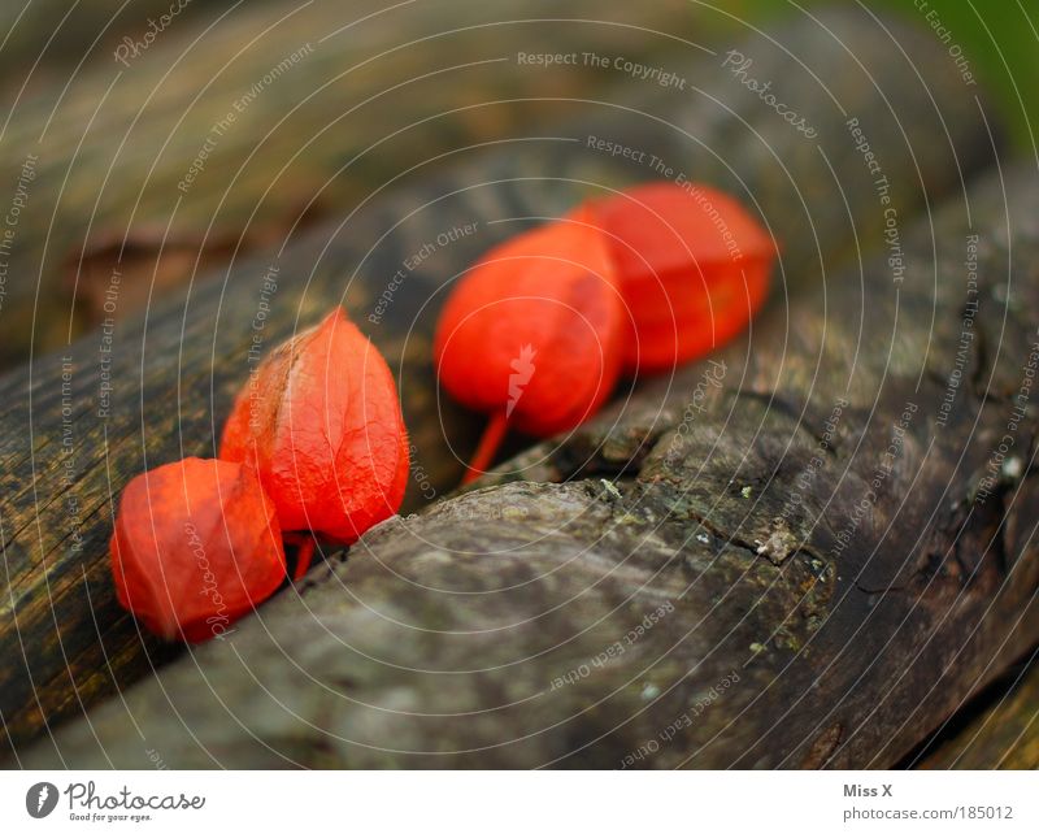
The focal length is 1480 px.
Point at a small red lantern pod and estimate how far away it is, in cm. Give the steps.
Position in the image: (195, 547)
Edges: (159, 634), (230, 463)
Size in pixels = sqrt((230 - 159)^2 + (634 - 463)^2) = 185 px
Real size ≈ 3.6 cm
Depth = focal length * real size / size in pixels = 1480 * 3.6 / 185 = 28.8 cm
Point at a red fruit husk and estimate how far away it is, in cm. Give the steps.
Position in the image: (535, 331)
Edges: (478, 461), (585, 214)
Size in pixels = sqrt((585 - 478)^2 + (461 - 214)^2) = 269 px
Real size ≈ 6.1 cm
Depth = focal length * real size / size in pixels = 1480 * 6.1 / 269 = 33.6 cm
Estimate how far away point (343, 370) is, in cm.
29.6
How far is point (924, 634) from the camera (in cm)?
30.3
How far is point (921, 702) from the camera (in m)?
0.307
